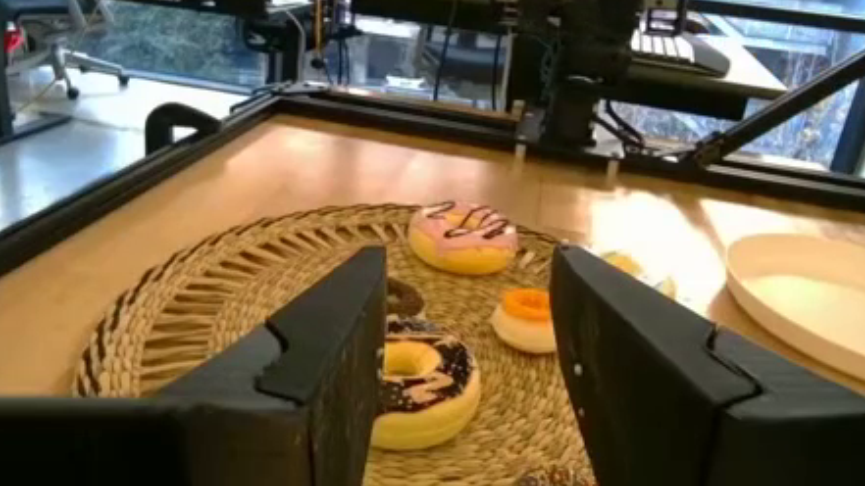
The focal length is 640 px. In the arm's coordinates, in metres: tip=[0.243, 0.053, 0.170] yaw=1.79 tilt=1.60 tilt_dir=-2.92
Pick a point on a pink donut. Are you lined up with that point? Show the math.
Pink donut: pixel (463, 238)
Where the gripper would land if it went straight down: below the image
Offset right in the image: about 0.044 m
Offset up in the image: about 0.351 m
Image right, in the arm's axes = (cos(yaw), sin(yaw)) = (cos(1.79), sin(1.79)) = (-0.217, 0.976)
Image up, in the arm's axes = (-sin(yaw), cos(yaw)) = (-0.976, -0.217)
Move = offset right * image right + offset up * image up = 0.044 * (-0.217, 0.976) + 0.351 * (-0.976, -0.217) = (-0.352, -0.033) m
Target = tip + move = (0.243, 0.053) + (-0.352, -0.033) = (-0.109, 0.020) m
Length of the move = sqrt((-0.352)^2 + (-0.033)^2) = 0.354 m
Lined up (within 0.02 m)? 0.354 >= 0.02, so no
